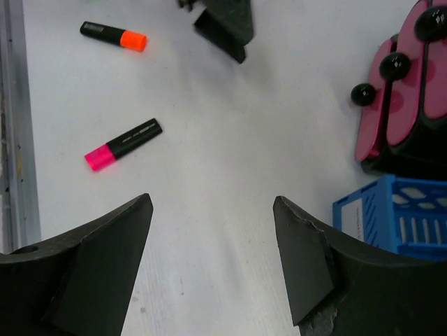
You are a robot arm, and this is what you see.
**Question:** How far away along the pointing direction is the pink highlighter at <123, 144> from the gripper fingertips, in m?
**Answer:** About 0.171 meters.

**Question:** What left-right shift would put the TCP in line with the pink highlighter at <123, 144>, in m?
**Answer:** 0.126 meters to the left to line up with the pink highlighter at <123, 144>.

